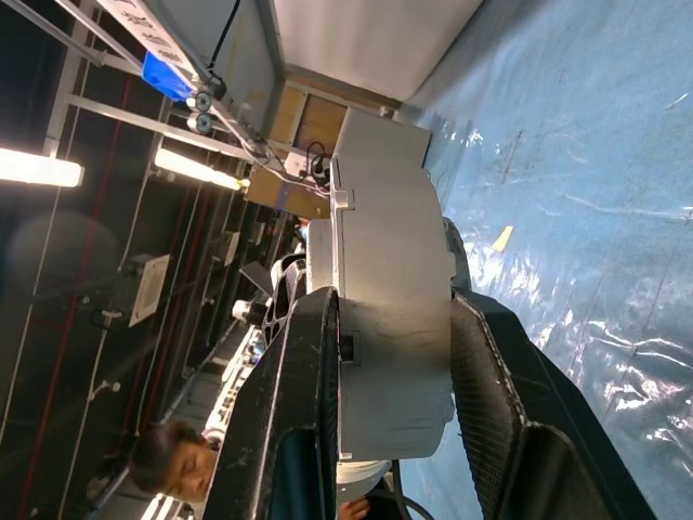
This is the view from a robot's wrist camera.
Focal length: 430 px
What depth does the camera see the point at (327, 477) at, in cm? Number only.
6.4
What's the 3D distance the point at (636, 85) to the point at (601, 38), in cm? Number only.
8.3
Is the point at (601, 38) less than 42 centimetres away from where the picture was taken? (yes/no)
yes
